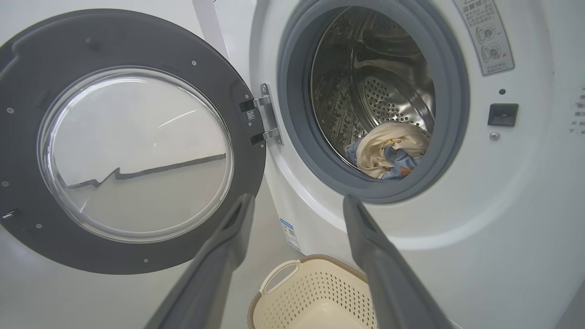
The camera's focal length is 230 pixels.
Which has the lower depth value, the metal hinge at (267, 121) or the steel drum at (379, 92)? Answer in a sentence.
Between the metal hinge at (267, 121) and the steel drum at (379, 92), the one more in the foreground is the metal hinge.
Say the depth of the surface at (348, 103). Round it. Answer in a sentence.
The estimated depth of the surface at (348, 103) from the camera is 73cm.
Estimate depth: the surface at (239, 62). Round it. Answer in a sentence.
Along the camera's viewing axis, the surface at (239, 62) is 49cm out.
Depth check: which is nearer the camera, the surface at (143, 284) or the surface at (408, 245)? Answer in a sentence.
Of the surface at (143, 284) and the surface at (408, 245), the lower depth value goes to the surface at (408, 245).
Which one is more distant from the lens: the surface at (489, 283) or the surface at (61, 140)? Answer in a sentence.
Out of the surface at (489, 283) and the surface at (61, 140), the one further from the camera is the surface at (61, 140).
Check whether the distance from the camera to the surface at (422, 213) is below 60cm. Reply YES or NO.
YES
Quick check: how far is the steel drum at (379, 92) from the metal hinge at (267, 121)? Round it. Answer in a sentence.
Taking depth into account, the steel drum at (379, 92) and the metal hinge at (267, 121) are 39cm apart.
